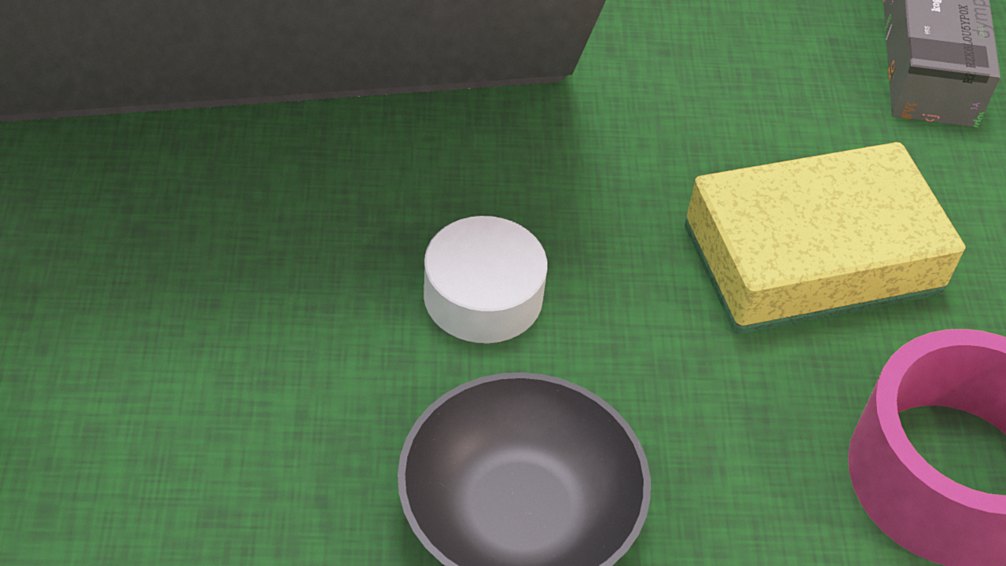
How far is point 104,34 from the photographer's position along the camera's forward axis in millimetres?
657

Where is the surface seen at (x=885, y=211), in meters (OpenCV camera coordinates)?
(0.185, -0.035, 0.692)

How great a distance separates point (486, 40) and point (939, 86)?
9.73 inches

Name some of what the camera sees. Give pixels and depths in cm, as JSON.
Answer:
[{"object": "cylinder", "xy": [484, 279], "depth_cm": 66.3}]

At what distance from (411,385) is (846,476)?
201 millimetres

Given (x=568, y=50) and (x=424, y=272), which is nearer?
(x=424, y=272)

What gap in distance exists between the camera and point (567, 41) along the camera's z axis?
0.733m

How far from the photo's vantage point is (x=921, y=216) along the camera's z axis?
27.21 inches

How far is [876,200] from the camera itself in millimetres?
696

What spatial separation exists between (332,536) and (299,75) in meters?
0.251

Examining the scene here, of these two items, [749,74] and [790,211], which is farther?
[749,74]

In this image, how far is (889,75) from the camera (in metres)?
0.805

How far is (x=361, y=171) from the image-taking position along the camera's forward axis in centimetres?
73.7

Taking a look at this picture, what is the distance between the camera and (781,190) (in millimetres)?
696

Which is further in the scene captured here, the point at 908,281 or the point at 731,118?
the point at 731,118

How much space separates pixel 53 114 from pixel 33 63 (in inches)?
2.65

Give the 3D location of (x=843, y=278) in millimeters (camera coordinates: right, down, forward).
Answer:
(160, -2, 671)

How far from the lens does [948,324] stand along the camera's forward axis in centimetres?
69.7
